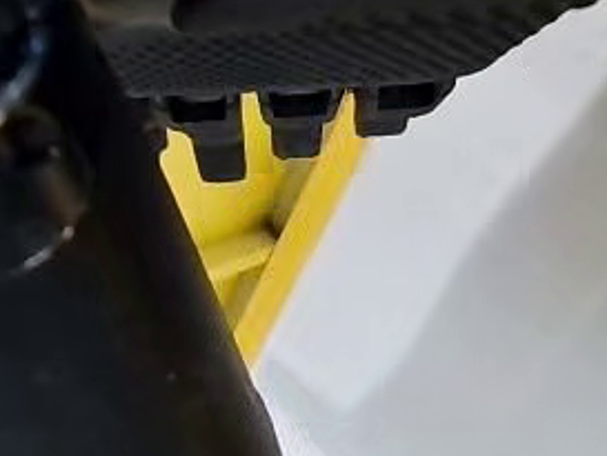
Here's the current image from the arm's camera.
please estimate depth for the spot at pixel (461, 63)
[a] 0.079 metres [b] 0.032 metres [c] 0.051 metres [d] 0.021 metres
[a] 0.079 metres
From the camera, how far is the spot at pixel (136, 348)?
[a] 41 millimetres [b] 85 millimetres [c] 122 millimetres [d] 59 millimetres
[d] 59 millimetres
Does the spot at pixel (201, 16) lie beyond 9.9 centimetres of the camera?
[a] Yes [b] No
[b] No
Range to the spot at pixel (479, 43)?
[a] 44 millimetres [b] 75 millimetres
[b] 75 millimetres
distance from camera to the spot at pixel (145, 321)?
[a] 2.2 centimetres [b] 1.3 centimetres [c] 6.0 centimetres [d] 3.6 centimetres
[c] 6.0 centimetres
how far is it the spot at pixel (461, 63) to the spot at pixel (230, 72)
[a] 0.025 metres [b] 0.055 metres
[a] 0.025 metres
